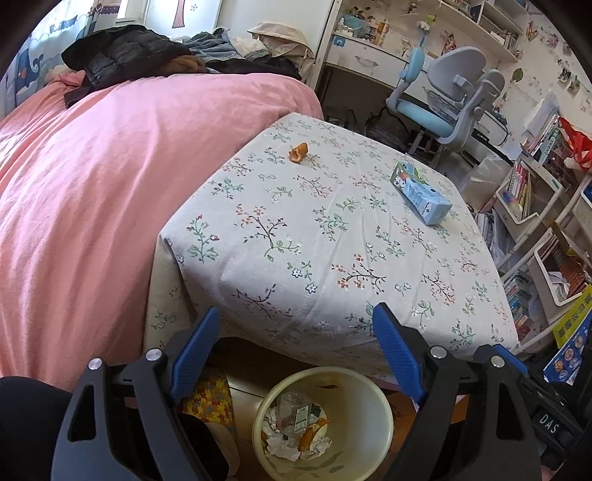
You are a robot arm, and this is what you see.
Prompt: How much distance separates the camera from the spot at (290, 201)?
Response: 26.6 centimeters

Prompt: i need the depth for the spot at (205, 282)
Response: 19.8 centimeters

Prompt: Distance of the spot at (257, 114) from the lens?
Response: 39.0 centimeters

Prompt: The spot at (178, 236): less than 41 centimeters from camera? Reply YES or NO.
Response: YES

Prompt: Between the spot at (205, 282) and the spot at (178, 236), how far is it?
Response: 4.9 centimeters

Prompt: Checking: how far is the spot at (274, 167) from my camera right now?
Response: 31.0 centimeters

